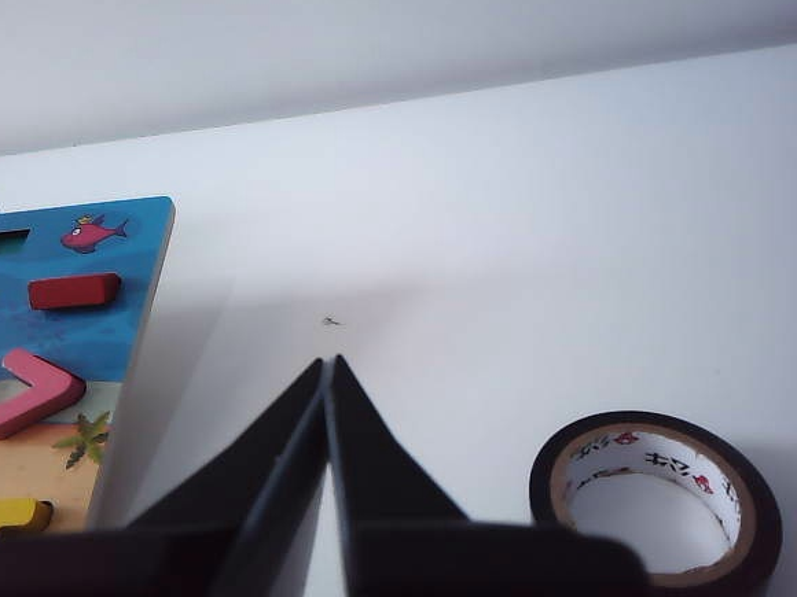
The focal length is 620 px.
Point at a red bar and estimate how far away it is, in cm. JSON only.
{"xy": [72, 291], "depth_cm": 24.7}
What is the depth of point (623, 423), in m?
0.199
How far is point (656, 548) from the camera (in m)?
0.184
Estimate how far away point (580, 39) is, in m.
0.512
